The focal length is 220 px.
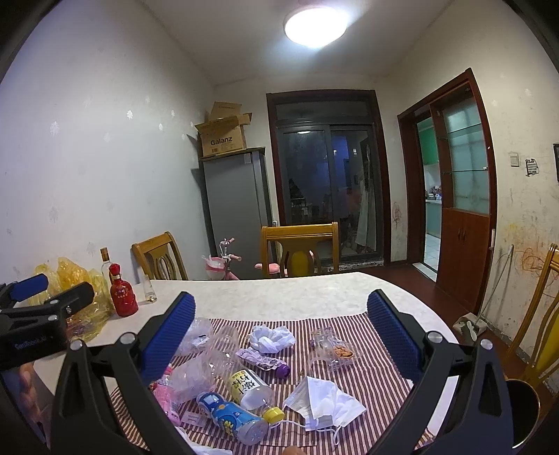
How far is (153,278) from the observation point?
109.7cm

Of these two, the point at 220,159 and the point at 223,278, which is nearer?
the point at 223,278

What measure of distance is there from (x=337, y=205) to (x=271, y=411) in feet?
9.16

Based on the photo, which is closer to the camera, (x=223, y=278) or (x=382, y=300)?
(x=382, y=300)

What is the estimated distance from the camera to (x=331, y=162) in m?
2.73

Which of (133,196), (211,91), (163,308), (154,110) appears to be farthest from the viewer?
(211,91)

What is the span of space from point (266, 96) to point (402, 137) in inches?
76.58

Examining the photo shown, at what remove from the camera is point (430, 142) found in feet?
7.08

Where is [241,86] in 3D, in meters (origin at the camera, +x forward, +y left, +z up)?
(2.451, 0.574, 1.994)

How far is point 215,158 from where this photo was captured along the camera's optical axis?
194.0 cm

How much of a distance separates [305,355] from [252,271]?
1.71 meters

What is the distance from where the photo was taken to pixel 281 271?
1.14m

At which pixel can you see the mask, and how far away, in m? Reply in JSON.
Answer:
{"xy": [323, 403], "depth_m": 0.270}

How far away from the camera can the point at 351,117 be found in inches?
100.78

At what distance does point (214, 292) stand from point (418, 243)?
9.523 feet

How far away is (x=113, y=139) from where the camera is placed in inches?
32.87

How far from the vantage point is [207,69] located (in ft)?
6.36

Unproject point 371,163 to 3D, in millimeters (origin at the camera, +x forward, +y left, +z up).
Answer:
(2727, -1257, 938)
